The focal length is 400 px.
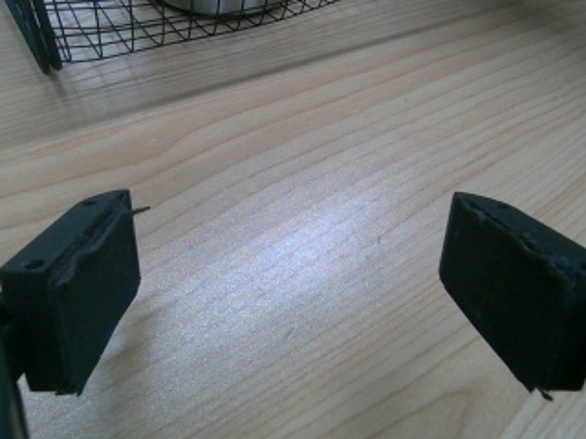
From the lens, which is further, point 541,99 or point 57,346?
point 541,99

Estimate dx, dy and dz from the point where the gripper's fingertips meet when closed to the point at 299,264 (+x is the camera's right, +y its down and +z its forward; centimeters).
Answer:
(0.0, 1.3, 2.5)

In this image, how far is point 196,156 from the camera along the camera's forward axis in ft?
0.498

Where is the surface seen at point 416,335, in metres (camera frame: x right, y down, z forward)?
(0.040, 0.038, 0.132)

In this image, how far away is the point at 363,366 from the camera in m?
0.122

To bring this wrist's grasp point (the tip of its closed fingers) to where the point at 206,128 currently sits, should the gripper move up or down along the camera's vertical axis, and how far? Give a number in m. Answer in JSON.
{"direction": "up", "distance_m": 0.039}

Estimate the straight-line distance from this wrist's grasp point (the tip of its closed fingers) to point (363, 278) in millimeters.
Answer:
39

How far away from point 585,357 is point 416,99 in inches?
6.03

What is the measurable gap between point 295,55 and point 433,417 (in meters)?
0.167

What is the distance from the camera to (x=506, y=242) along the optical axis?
0.269 ft

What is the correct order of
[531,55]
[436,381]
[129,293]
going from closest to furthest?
[129,293] < [436,381] < [531,55]

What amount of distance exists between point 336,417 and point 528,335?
0.058 m

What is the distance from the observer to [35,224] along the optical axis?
0.403ft

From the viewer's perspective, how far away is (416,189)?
6.58 inches

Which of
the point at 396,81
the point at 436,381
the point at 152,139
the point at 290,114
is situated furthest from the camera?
the point at 396,81

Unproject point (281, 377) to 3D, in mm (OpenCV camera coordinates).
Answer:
(-4, 46, 115)

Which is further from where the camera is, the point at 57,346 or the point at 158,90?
the point at 158,90

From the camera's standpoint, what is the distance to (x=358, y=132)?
0.178m

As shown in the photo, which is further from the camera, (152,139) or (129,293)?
(152,139)

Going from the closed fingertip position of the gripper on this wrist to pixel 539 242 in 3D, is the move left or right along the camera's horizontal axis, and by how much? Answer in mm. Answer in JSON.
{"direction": "right", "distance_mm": 44}

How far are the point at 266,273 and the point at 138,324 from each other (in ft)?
0.141

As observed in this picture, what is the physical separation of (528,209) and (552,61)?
0.430 ft

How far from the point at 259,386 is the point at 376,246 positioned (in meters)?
0.065

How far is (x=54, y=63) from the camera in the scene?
0.153 meters

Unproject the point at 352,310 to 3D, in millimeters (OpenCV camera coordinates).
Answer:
(19, 30, 132)

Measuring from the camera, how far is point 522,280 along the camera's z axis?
0.078 meters

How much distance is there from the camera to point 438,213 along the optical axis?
0.163 meters
